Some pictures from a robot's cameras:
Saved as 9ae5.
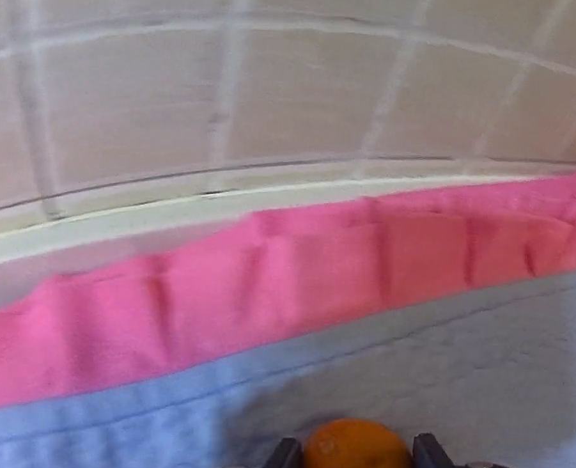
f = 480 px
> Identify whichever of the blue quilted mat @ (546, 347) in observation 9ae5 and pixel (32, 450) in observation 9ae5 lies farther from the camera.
the blue quilted mat @ (546, 347) in observation 9ae5
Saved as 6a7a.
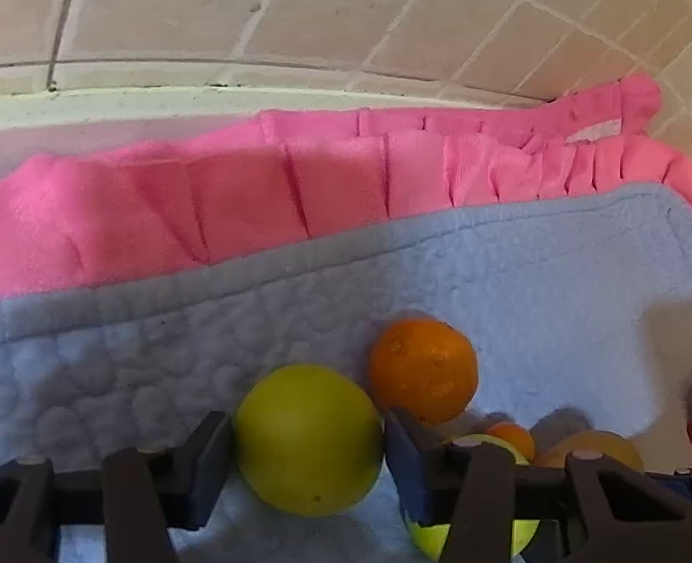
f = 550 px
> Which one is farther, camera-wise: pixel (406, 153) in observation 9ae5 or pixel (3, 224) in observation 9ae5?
pixel (406, 153) in observation 9ae5
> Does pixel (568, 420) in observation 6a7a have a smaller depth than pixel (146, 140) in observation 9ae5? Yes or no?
no
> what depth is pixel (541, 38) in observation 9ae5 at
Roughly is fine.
~207 mm
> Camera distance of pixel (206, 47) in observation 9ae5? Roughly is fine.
~172 mm
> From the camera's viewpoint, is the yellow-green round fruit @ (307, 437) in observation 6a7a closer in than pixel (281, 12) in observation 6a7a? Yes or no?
yes
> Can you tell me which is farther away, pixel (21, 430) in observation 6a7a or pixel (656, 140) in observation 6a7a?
pixel (656, 140) in observation 6a7a
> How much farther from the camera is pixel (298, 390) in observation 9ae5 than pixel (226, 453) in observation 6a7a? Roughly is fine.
50 mm
